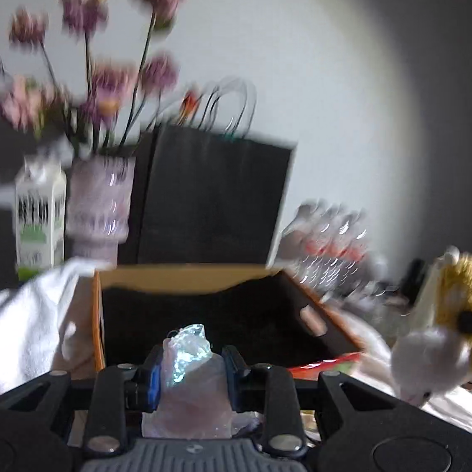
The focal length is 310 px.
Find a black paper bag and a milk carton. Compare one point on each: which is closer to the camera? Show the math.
Black paper bag: pixel (214, 193), depth ≈ 55.0 cm
Milk carton: pixel (42, 180), depth ≈ 44.1 cm
Comparison: 44.1 < 55.0
Closer to the camera: milk carton
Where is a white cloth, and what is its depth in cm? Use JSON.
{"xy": [7, 340], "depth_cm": 31.4}
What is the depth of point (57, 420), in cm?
6.9
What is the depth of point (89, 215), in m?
0.517
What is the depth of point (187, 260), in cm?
58.9
